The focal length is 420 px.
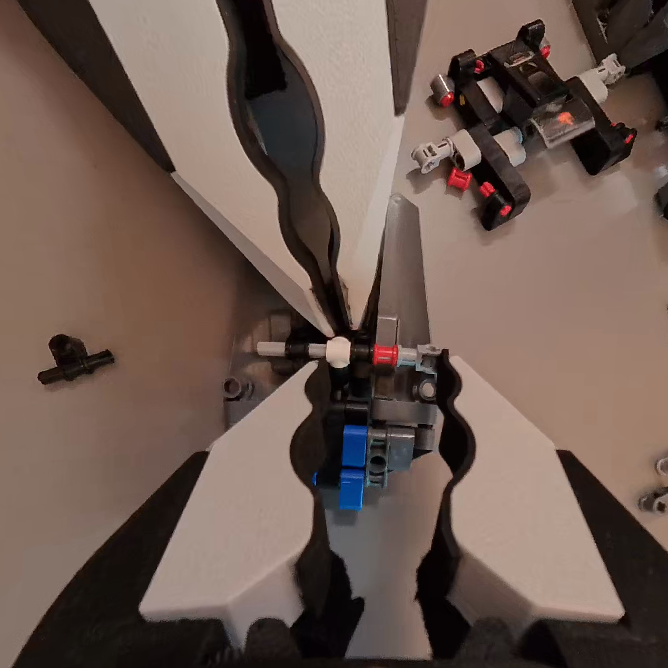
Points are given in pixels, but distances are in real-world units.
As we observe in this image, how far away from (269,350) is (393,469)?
5.9cm

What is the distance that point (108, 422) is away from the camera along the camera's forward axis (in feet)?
0.531

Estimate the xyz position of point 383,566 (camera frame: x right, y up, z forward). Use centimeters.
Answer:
(2.0, -9.0, 15.0)

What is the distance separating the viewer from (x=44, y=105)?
18.9 centimetres

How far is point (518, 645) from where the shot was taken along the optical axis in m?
0.056

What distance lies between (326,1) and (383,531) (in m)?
0.156

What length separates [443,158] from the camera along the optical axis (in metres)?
0.182

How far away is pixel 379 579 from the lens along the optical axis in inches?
5.84

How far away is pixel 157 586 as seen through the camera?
63 millimetres

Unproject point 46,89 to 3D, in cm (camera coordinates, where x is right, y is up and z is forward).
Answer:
(-10.4, 8.7, 19.1)

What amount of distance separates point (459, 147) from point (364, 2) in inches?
3.26

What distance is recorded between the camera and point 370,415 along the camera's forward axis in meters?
0.144

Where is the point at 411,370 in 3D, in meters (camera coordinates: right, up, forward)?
(0.029, -0.014, 0.149)

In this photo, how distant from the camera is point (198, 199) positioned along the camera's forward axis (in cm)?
12.7

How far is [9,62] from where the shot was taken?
192 millimetres

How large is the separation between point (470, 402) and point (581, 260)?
0.391 feet
